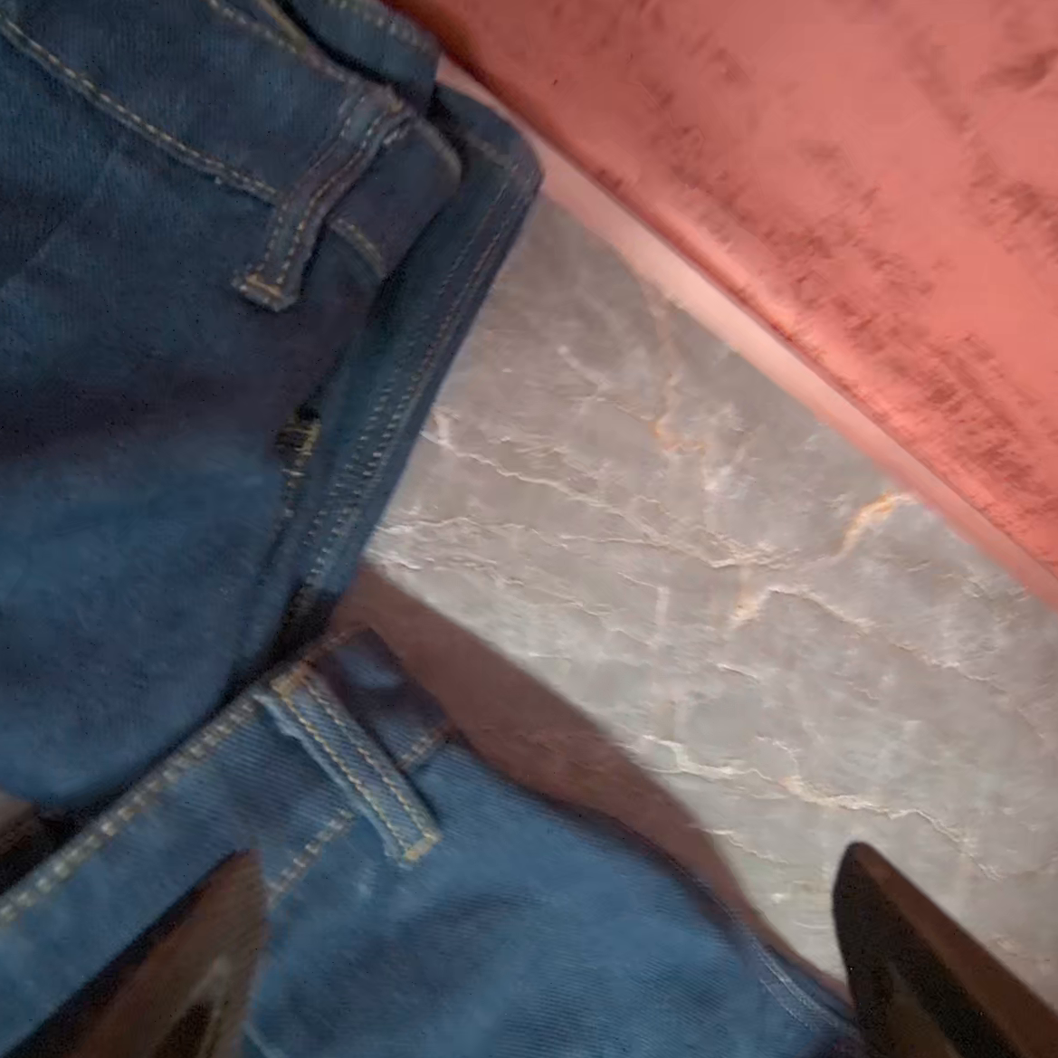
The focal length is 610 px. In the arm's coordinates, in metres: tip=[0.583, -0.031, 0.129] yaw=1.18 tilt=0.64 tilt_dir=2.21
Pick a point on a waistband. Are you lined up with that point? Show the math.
Waistband: at (213, 75)
Spot straight below the gripper: (430, 744)
Error right in the picture ≈ -0.058 m
Error up in the picture ≈ 0.160 m
Picture right, in the arm's axes = (cos(yaw), sin(yaw)) = (cos(1.18), sin(1.18)) = (0.381, 0.925)
Picture up, in the arm's axes = (-sin(yaw), cos(yaw)) = (-0.925, 0.381)
Move = error right × picture right + error up × picture up = -0.058 × (0.381, 0.925) + 0.160 × (-0.925, 0.381) = (-0.170, 0.007) m
New position = tip + move = (0.583, -0.031) + (-0.170, 0.007) = (0.413, -0.024) m
Distance to move = √((-0.170)² + 0.007²) = 0.170 m
Lined up (within 0.02 m)? 0.170 ≥ 0.02, so no
